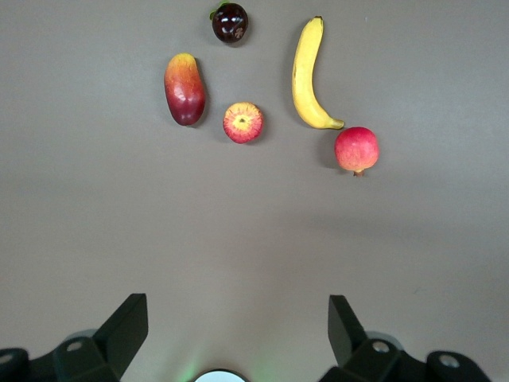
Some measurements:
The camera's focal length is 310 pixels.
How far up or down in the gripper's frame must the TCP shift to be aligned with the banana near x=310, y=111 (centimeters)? It's 17.4 centimeters up.
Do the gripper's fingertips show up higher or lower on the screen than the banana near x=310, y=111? In the frame, the gripper's fingertips appear lower than the banana near x=310, y=111.
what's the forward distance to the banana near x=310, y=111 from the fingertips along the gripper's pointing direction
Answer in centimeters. Approx. 38.8 centimeters.
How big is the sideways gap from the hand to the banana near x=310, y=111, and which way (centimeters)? Looks like 10.3 centimeters right.
